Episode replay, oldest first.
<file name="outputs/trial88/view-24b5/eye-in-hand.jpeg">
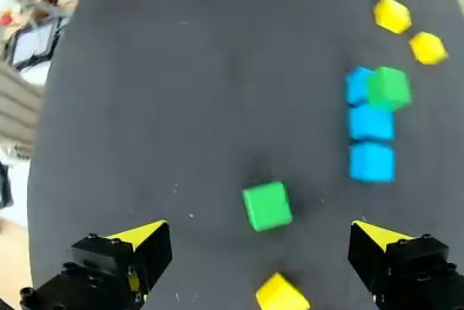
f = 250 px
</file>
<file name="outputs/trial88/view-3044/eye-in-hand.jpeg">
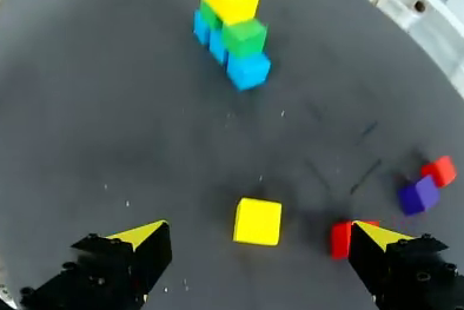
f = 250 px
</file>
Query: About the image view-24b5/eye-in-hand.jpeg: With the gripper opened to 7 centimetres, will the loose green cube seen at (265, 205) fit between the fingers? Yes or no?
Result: Yes.
